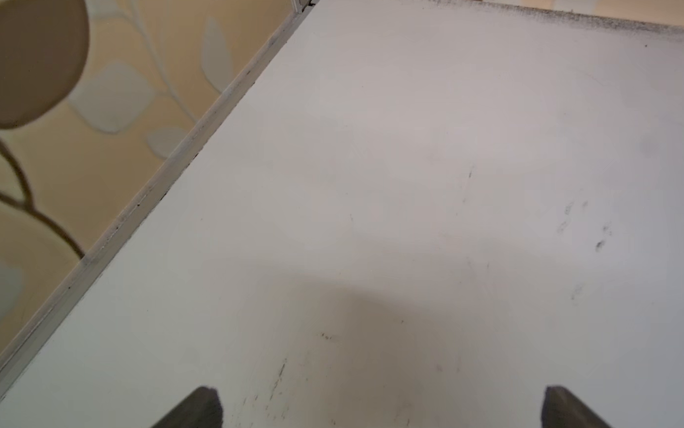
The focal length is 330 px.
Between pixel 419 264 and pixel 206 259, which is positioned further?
pixel 206 259

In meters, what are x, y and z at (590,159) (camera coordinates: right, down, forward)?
(0.192, -0.039, 0.233)

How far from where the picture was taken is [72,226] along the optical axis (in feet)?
0.925

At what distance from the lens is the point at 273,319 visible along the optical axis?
21.1cm

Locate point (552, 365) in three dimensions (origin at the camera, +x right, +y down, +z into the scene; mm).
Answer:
(117, 79, 169)

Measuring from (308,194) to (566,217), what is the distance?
0.187 m

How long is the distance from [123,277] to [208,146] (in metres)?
0.115

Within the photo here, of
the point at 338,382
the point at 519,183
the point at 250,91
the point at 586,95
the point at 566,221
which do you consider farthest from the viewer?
the point at 250,91

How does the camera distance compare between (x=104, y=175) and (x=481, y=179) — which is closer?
(x=481, y=179)

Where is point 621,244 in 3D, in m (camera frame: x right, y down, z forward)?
(0.184, 0.019, 0.196)

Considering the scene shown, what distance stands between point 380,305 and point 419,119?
0.159 m

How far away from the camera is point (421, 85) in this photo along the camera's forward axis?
12.06 inches

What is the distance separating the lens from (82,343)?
226 mm

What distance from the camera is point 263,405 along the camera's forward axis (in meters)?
0.188

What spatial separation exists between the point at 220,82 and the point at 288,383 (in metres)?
0.316

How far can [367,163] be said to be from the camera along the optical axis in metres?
0.265

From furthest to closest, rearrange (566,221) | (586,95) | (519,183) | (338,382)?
(586,95) > (519,183) > (566,221) > (338,382)

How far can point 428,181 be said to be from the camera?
0.247 meters

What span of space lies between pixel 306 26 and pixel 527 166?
0.938ft

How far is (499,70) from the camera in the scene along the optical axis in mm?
301

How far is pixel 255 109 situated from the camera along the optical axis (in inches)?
12.58

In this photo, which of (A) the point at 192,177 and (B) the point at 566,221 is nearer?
(B) the point at 566,221

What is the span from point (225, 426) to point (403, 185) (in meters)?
0.179
